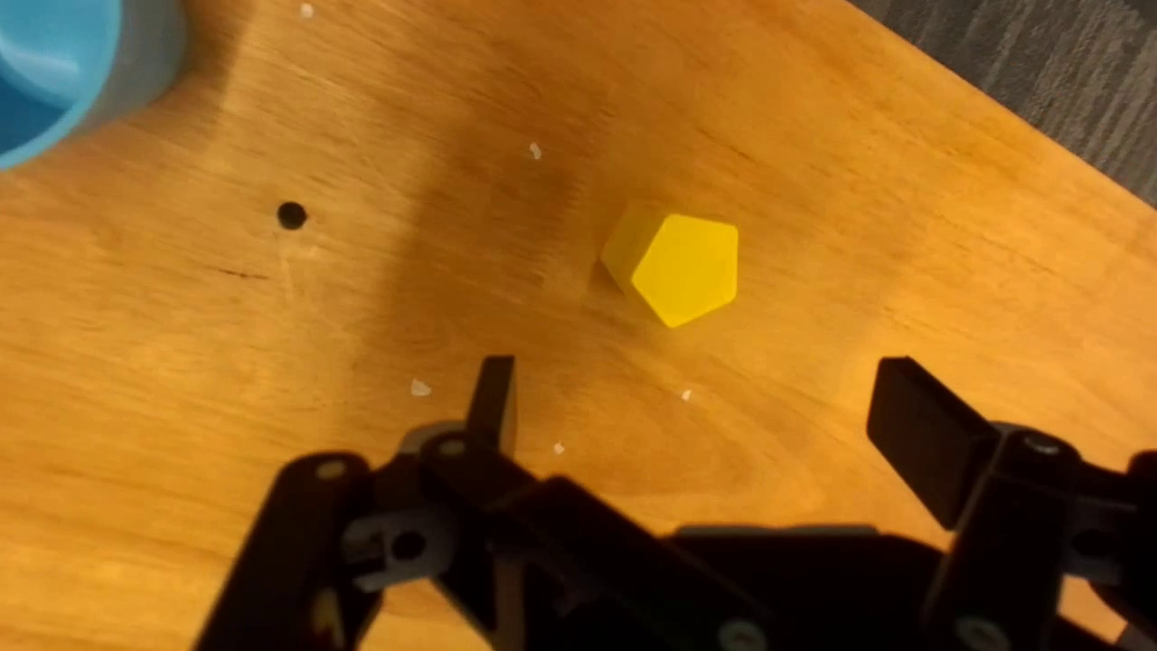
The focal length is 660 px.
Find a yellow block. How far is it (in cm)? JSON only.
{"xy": [689, 268], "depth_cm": 22.4}
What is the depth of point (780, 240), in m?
0.276
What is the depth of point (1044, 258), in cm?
31.2
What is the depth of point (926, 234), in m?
0.293
